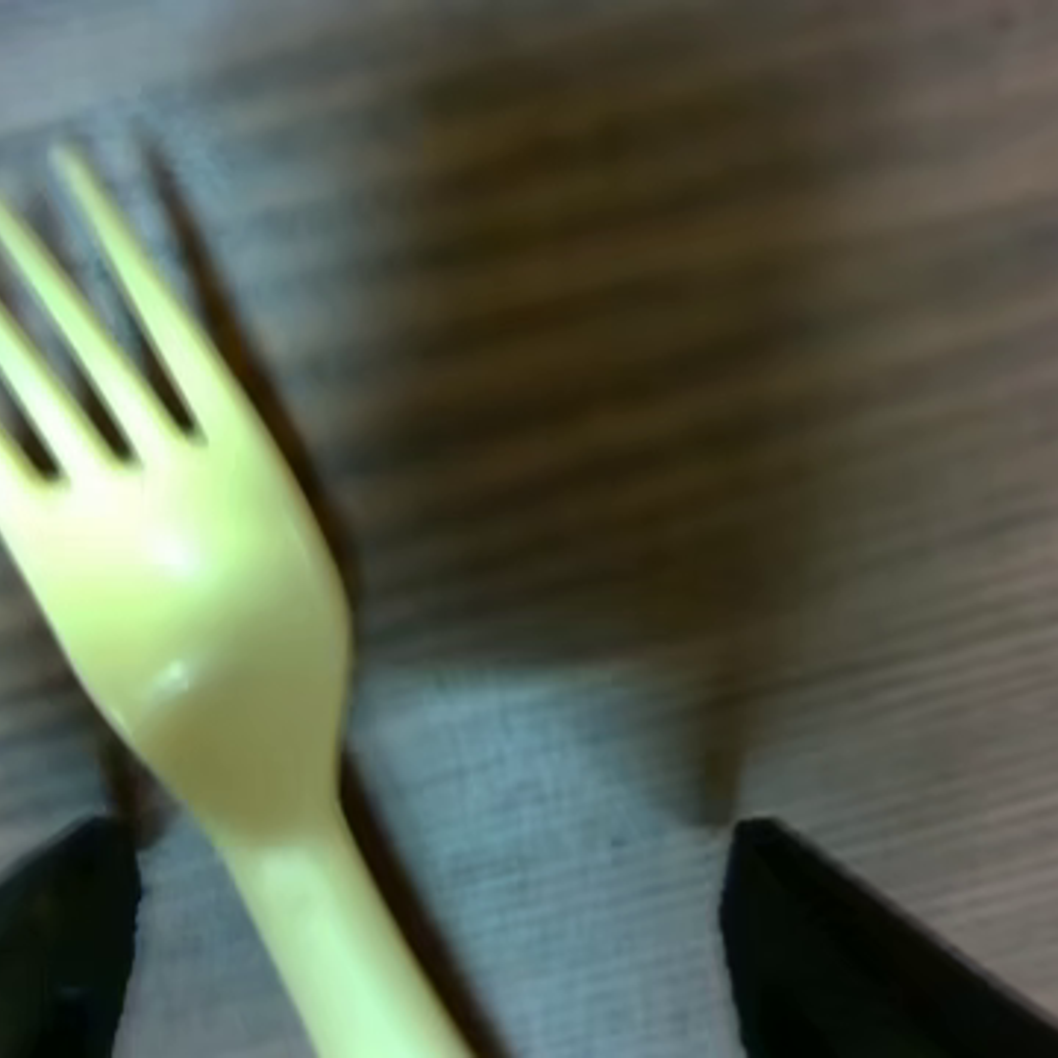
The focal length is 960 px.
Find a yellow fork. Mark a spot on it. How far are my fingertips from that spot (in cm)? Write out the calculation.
Where the fingertips would meet: pixel (412, 875), depth ~ 9.5 cm
Yellow fork: pixel (166, 545), depth ~ 8.1 cm
Ahead = object depth - fingertip depth = 8.1 - 9.5 = -1.4 cm
Right of the fingertips ~ -2.1 cm
Down from the fingertips ~ -3.3 cm
Total distance = sqrt(ahead**2 + right**2 + down**2) = sqrt((-1.4)**2 + (-2.1)**2 + (-3.3)**2) = 4.2 cm
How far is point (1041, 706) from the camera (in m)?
0.098
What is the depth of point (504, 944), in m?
0.109
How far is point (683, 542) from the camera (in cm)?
8.9
